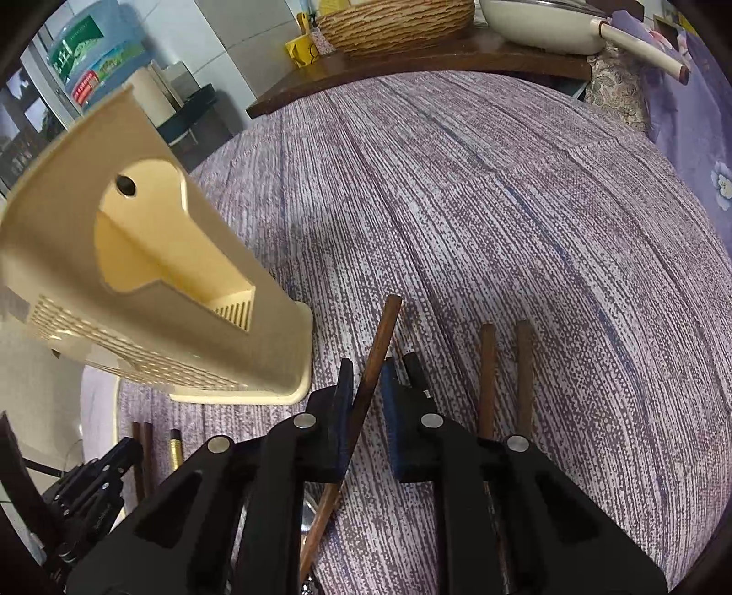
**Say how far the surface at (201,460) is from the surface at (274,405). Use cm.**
9.2 centimetres.

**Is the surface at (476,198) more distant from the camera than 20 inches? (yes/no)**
No.

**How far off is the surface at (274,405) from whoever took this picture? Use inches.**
5.8 inches.

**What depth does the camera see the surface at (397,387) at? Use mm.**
98 millimetres.

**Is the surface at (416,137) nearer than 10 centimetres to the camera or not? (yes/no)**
No.

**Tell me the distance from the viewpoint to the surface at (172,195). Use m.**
0.083 metres.

